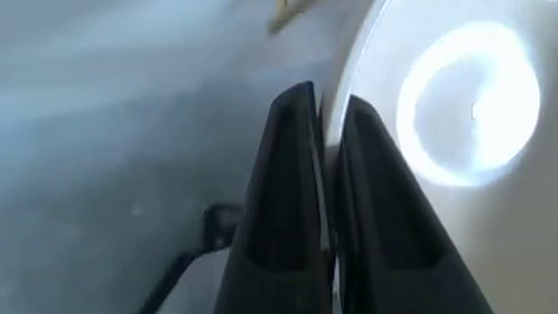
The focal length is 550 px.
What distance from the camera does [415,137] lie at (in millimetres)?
172

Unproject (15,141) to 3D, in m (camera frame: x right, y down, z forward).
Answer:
(-0.382, -0.023, 0.789)

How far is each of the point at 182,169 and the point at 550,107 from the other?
751 millimetres

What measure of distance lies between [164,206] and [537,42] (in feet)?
2.514

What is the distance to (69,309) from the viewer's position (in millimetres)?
830

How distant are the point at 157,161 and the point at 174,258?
16.0 cm

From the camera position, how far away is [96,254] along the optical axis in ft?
2.755

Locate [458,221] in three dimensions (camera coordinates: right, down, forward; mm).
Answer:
(59, 21, 178)

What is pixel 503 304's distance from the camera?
17.2cm

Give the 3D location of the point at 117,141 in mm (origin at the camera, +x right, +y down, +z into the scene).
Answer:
(-250, -25, 844)

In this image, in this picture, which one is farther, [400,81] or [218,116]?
[218,116]

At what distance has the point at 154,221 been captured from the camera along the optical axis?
2.865ft

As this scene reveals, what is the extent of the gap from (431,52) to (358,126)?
0.069 metres

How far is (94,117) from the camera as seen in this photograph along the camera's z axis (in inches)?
32.85

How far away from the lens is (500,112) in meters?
0.175

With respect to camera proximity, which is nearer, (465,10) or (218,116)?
(465,10)

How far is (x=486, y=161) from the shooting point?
0.590ft

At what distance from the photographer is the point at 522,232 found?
18.0 cm

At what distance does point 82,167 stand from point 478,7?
0.761 meters

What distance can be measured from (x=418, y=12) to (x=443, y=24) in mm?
16
